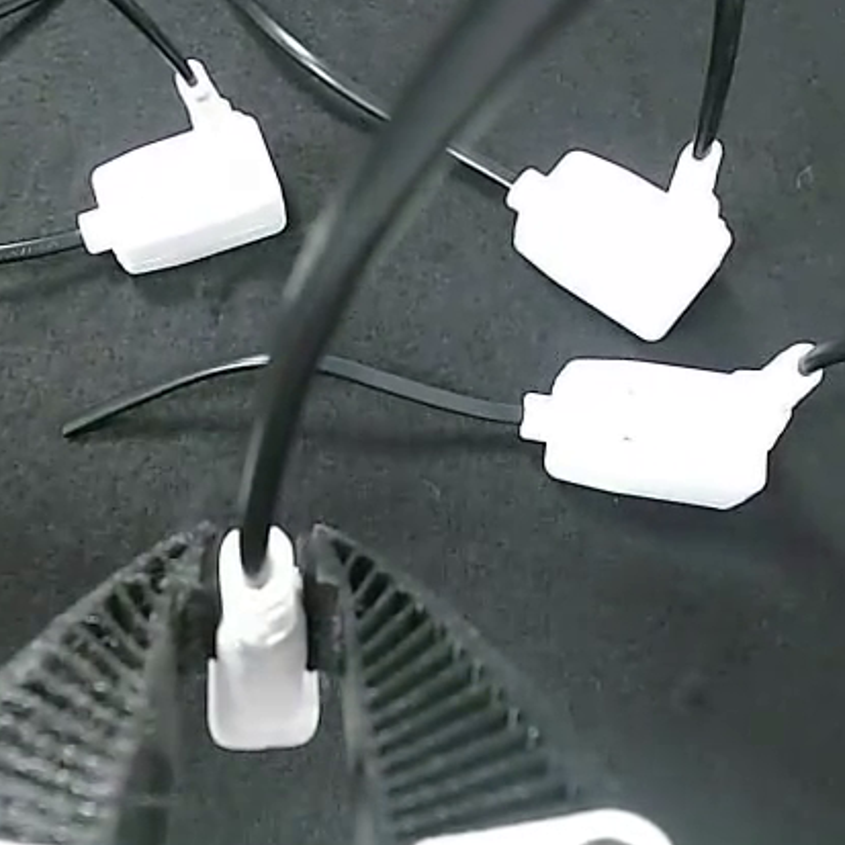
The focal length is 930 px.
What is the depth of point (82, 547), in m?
0.242
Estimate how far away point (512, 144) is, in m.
0.268
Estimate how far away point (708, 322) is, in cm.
24.6
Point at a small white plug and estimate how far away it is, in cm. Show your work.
Location: (264, 674)
Endpoints: (215, 638), (305, 638)
Span in pixels = 305 − 215 = 90 px
True span ≈ 1.2 cm
Depth = focal length × true span ÷ span in pixels = 930 × 1.2 ÷ 90 = 12.4 cm
